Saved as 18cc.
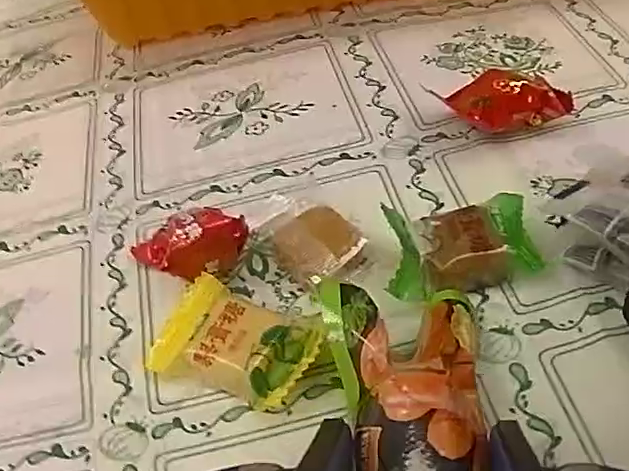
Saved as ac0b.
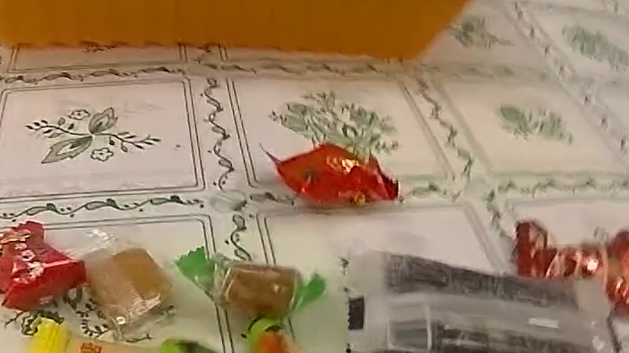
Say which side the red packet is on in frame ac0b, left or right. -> left
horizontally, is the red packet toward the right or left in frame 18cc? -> right
